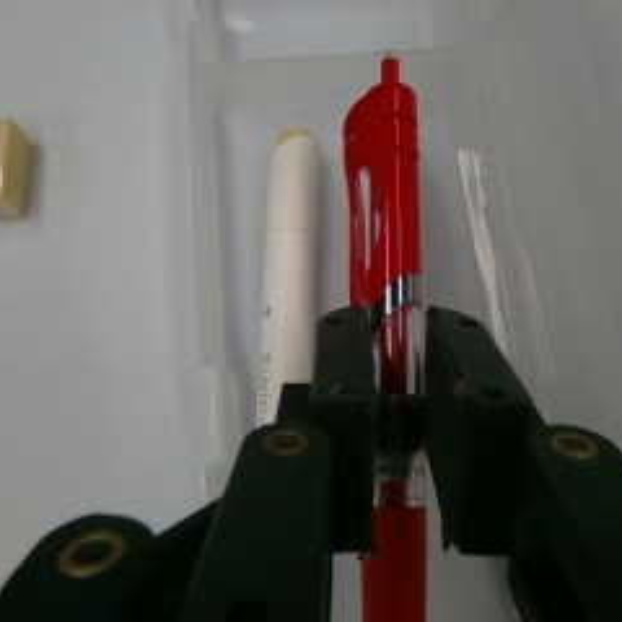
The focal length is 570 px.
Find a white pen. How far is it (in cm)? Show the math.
Location: (288, 322)
Endpoints: (266, 276), (315, 279)
Apparent size = √((315 − 266)² + (279 − 276)²) = 49 px
Real size ≈ 1.2 cm
Distance = focal length × real size / apparent size = 570 × 1.2 / 49 = 14.0 cm
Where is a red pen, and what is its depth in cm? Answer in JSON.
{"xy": [379, 125], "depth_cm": 9.6}
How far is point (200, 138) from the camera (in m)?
0.155
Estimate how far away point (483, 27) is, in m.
0.168
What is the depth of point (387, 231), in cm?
9.2
